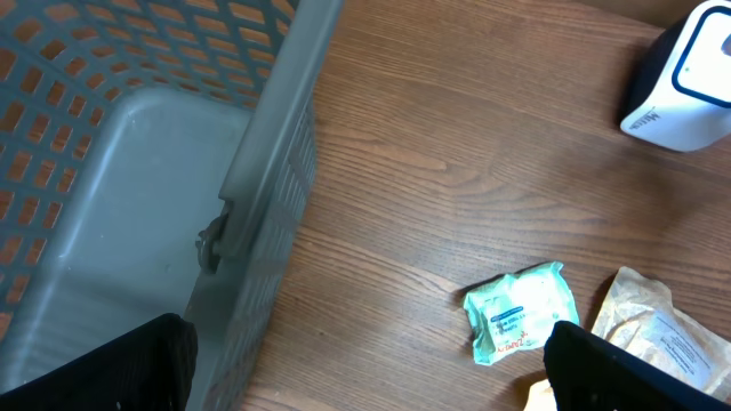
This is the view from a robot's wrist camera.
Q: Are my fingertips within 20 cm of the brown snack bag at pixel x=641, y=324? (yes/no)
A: No.
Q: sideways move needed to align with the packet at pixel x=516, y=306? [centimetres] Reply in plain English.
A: It comes to 14.9 cm right.
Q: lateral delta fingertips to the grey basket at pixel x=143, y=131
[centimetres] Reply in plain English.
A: 24.2 cm left, roughly.
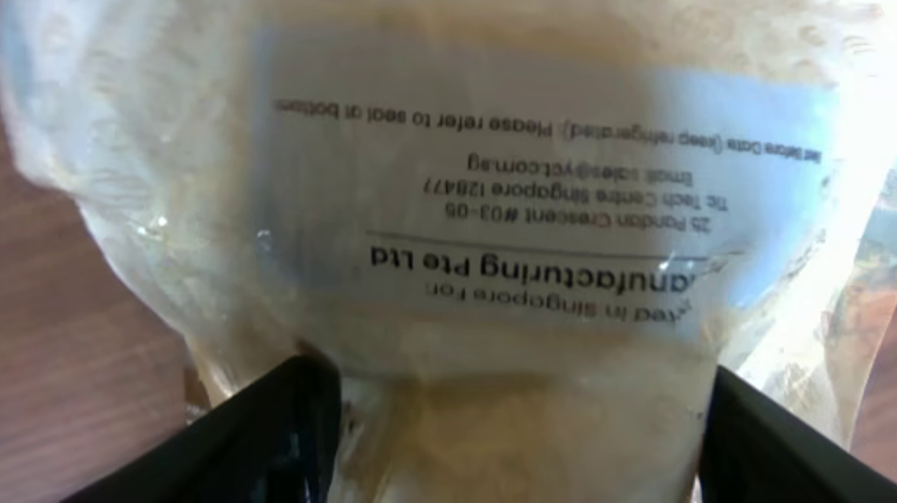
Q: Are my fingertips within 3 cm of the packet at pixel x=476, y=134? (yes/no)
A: No.
